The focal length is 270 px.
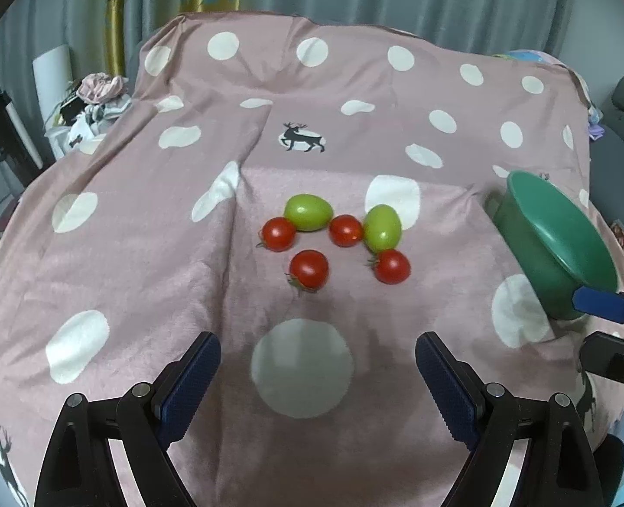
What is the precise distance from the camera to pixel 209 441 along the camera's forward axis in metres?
0.11

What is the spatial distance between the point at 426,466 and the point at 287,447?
0.09 m

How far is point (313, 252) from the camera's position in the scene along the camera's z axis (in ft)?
0.66

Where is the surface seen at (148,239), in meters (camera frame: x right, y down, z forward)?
(-0.151, -0.013, 0.215)

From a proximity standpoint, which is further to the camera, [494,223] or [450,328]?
[494,223]

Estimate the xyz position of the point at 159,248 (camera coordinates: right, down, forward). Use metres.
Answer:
(-0.136, -0.005, 0.211)

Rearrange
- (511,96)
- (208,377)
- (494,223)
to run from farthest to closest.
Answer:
(511,96) > (494,223) > (208,377)

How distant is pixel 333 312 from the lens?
7.62 inches

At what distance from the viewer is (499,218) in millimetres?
247

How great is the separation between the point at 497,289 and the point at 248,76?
56.3 cm

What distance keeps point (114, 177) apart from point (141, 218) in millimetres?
110

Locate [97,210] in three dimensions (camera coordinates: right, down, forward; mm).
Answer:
(-243, -50, 228)

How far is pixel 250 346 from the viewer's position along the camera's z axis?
167 millimetres

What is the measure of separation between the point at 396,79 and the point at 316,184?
42.4cm

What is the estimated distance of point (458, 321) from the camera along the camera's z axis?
0.19 m

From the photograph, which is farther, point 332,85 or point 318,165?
point 332,85

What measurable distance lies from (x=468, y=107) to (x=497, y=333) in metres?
0.55

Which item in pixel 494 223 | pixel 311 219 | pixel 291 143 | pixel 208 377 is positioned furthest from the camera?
pixel 291 143

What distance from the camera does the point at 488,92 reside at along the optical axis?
1.529ft

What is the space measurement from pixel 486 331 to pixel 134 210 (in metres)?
0.36

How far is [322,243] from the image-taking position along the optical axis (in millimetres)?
238

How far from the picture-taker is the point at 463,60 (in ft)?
1.51

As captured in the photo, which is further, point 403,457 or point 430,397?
point 430,397
